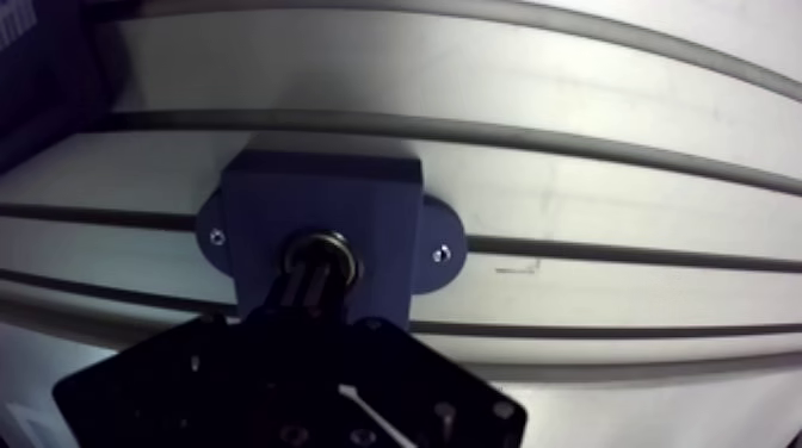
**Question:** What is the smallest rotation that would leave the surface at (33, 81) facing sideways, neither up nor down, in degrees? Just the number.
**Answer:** 89

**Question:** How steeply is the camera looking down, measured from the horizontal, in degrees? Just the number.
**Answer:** 62

